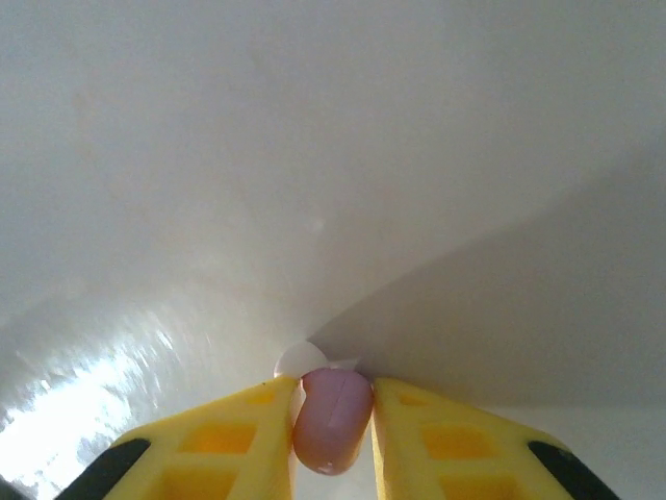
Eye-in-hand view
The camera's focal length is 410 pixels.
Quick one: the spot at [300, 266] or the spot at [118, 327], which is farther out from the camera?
The spot at [118, 327]
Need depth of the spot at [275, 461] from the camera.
6.0 centimetres
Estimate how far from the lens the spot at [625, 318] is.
6.3 centimetres
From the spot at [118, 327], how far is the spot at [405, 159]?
10.3 centimetres
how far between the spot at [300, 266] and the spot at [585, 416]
6.0 centimetres
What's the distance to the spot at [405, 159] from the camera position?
6.6 centimetres
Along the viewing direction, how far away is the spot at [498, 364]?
7.6 centimetres
